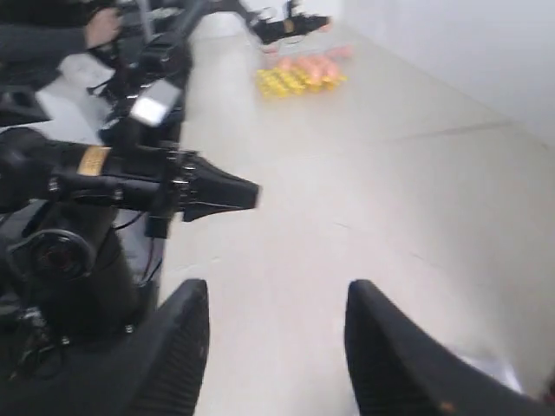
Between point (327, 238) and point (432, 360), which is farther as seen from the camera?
point (327, 238)

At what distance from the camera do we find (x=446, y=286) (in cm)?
51.4

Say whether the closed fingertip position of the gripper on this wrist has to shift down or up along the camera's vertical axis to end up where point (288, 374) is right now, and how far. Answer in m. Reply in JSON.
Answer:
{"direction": "down", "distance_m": 0.155}

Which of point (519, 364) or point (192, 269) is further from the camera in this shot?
point (192, 269)

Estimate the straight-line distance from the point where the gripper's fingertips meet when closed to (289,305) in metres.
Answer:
0.409

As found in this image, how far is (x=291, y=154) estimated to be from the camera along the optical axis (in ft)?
2.771

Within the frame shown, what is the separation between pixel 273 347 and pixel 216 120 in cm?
68.3

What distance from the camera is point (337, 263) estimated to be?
566 mm

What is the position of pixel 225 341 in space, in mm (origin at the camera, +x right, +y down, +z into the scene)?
(-57, 169, 481)

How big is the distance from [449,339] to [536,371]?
80 millimetres

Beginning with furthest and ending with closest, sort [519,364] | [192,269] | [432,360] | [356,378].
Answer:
[192,269] > [519,364] > [356,378] > [432,360]

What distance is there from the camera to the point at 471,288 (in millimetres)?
507

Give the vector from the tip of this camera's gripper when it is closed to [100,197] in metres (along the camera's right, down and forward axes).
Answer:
(-0.160, -0.026, 0.273)

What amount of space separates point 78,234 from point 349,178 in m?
0.470

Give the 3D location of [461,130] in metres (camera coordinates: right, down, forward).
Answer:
(0.366, -0.119, 0.849)

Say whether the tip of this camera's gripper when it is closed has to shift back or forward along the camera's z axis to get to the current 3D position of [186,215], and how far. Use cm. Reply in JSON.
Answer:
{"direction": "forward", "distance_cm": 31.9}

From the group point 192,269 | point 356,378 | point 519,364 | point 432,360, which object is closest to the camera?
point 432,360

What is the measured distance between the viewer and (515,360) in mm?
422

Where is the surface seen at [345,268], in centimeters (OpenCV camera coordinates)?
(9.1, 10.1, 55.8)

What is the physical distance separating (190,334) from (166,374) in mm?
19

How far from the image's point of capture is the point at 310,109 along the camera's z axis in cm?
103.2

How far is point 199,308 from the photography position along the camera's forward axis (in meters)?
0.103

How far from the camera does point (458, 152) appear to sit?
78.0 centimetres

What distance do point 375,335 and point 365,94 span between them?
3.435ft

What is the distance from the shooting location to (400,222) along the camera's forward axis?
62.6 cm

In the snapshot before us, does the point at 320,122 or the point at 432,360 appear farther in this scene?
the point at 320,122

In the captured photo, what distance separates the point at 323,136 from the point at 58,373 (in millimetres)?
633
